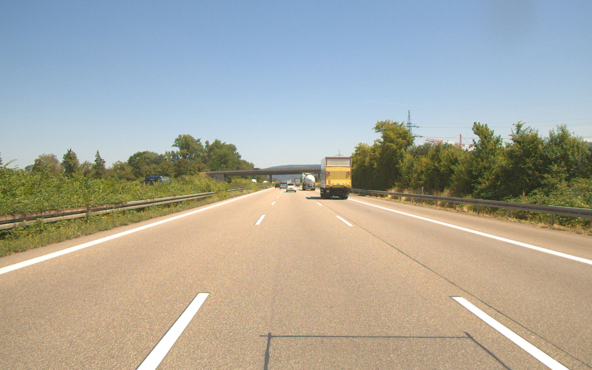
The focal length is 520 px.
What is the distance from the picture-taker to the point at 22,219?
12.3 meters

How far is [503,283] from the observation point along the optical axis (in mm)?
8162

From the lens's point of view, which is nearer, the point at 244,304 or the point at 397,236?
the point at 244,304

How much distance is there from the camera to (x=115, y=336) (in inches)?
204

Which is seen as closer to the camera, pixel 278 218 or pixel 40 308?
pixel 40 308

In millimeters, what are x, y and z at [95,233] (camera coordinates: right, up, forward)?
(-5827, -1341, 15197)

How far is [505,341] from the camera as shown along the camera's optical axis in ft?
16.7

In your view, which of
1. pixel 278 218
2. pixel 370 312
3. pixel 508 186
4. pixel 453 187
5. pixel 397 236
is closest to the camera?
pixel 370 312

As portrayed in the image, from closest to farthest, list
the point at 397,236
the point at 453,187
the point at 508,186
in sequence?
1. the point at 397,236
2. the point at 508,186
3. the point at 453,187

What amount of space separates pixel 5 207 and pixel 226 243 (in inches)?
199

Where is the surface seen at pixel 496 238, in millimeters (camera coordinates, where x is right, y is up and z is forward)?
(5711, -1454, 14864)

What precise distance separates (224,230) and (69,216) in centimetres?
451

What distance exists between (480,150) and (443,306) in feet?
109

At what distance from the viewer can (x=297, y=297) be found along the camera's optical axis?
7.06 m

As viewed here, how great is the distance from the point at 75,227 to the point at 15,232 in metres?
2.52

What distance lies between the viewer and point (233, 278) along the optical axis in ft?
27.6

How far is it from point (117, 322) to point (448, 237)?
445 inches

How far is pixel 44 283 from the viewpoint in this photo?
7.82 meters

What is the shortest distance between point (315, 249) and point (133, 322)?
263 inches

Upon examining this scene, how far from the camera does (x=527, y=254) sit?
11542 millimetres

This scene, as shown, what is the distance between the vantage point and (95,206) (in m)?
16.7

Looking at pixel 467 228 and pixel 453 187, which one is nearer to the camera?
pixel 467 228

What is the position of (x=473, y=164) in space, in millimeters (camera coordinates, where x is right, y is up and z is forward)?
(12689, 1366, 37222)
